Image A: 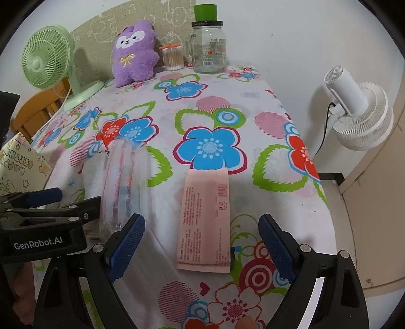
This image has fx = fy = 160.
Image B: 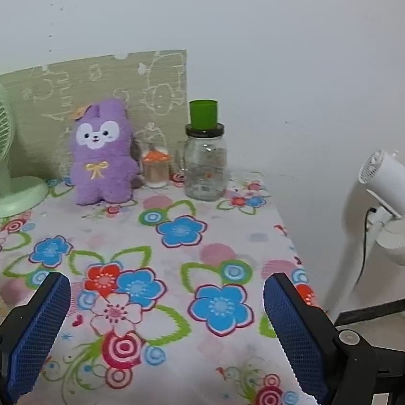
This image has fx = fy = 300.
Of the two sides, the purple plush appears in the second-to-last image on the left.
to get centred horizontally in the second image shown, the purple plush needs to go right.
